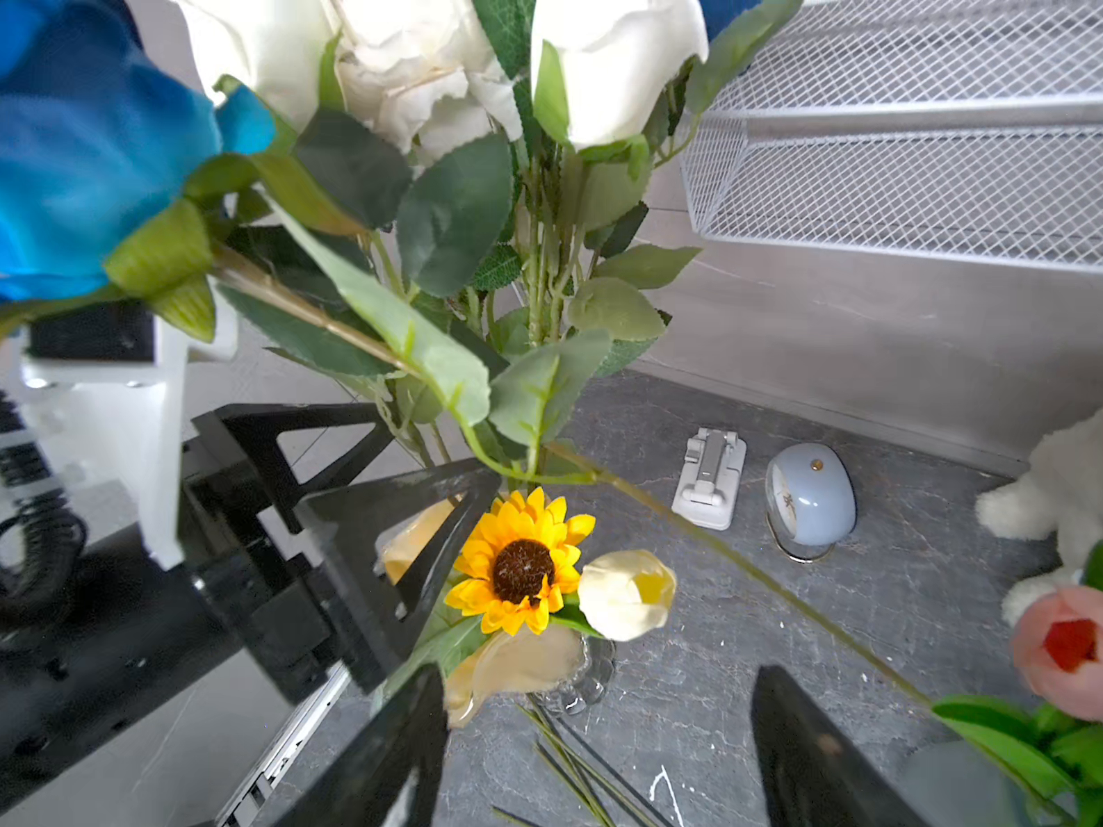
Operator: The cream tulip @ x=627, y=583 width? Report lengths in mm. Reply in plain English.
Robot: To grasp the cream tulip @ x=627, y=583, the gripper must open about 40 millimeters.
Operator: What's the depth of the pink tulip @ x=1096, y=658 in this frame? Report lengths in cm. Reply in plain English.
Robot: The pink tulip @ x=1096, y=658 lies at roughly 12.8 centimeters from the camera.
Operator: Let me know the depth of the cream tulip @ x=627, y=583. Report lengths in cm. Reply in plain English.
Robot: The camera is separated from the cream tulip @ x=627, y=583 by 18.5 centimeters.
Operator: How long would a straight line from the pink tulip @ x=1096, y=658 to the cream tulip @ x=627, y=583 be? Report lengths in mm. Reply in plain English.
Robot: The segment joining the pink tulip @ x=1096, y=658 and the cream tulip @ x=627, y=583 has a length of 139 millimeters.
